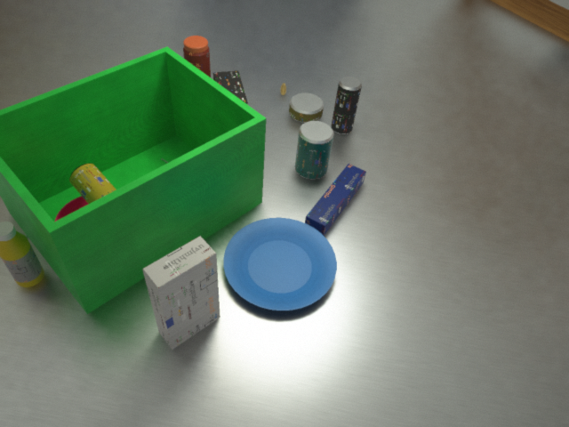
From where the picture was taken, the spot at pixel 519,129 is about 49.6 in away.
The Euclidean distance from the spot at pixel 201,294 to the spot at pixel 359,29 measures 44.1 in.
The box seen at 335,198 sits 39.5 in from the camera.
